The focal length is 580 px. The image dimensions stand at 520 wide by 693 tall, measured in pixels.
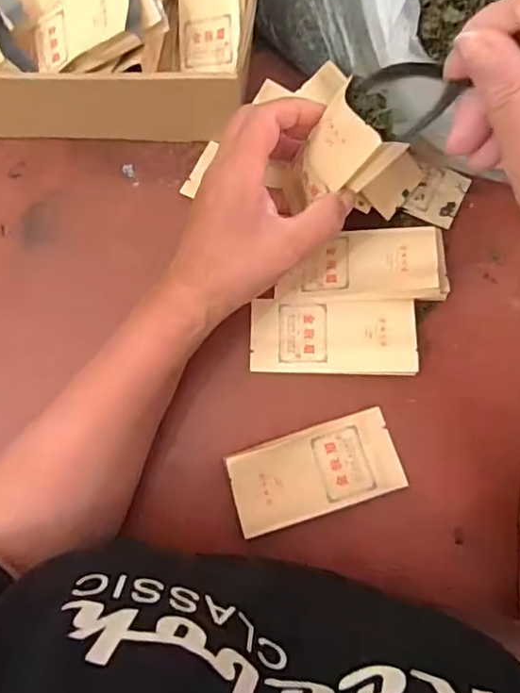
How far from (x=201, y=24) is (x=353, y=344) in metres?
0.250

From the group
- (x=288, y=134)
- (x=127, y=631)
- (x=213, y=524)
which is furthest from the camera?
(x=213, y=524)

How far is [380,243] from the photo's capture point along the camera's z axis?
1.327ft

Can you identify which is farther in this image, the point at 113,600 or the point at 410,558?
the point at 410,558

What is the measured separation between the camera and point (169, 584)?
277mm

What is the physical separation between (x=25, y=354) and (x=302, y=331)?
0.205m

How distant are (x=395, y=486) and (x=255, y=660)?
0.161 m

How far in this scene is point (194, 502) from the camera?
0.410 m

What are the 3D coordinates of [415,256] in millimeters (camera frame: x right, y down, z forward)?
(103, -61, 393)

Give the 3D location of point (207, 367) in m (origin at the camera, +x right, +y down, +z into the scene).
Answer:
(-0.037, 0.013, 0.409)

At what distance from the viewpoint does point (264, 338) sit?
0.413 meters

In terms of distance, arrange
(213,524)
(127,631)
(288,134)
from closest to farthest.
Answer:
(127,631) → (288,134) → (213,524)

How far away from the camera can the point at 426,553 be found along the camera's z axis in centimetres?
39.7

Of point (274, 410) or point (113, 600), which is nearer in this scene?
point (113, 600)

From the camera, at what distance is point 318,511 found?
39.2 centimetres

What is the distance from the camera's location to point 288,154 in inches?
15.02

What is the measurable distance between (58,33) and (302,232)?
0.226m

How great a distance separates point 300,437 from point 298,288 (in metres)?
0.102

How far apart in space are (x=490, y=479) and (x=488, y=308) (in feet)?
0.371

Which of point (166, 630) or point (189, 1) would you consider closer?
point (166, 630)

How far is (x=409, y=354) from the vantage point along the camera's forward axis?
1.285 ft

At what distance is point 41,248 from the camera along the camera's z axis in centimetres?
42.8

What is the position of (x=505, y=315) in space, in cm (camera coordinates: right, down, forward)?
(17.0, -2.4, 42.3)
